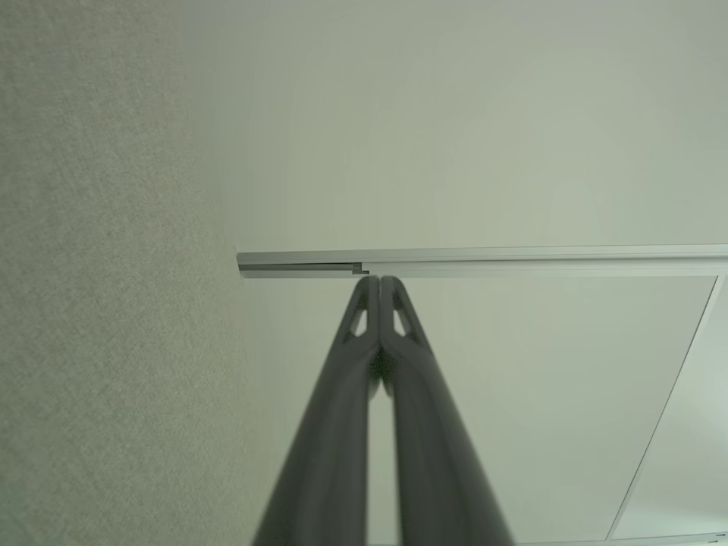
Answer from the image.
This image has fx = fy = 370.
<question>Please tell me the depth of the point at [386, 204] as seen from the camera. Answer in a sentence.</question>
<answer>It's about 0.686 m away.</answer>
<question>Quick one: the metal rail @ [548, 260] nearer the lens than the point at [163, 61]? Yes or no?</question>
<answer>No.</answer>
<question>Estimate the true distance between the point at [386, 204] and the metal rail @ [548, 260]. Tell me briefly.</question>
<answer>approx 0.323 m</answer>
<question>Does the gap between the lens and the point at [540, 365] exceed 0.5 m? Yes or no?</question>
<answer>Yes.</answer>
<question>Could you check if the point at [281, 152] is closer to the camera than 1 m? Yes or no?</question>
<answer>Yes.</answer>
